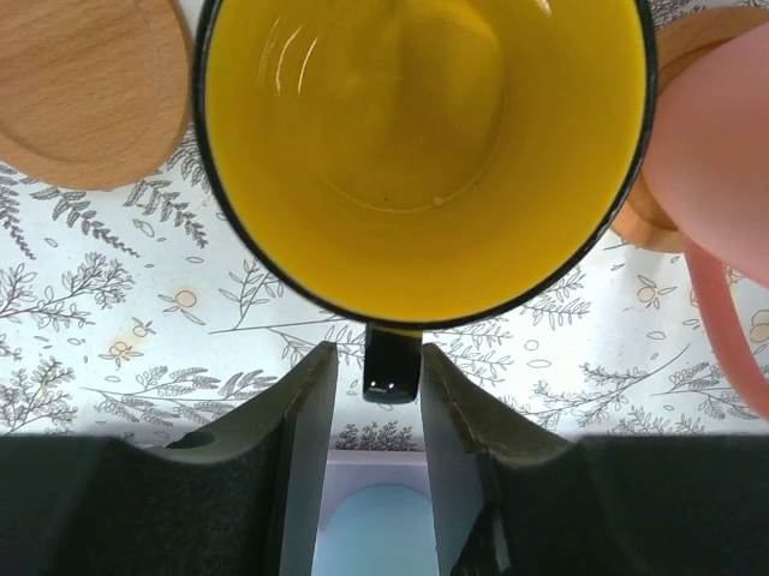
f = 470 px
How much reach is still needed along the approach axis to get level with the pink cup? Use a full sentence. The gripper's remaining advance to be level with the pink cup is 29 mm.
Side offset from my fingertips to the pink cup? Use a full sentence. The lateral move that lines the hand up with the pink cup is 93 mm right.
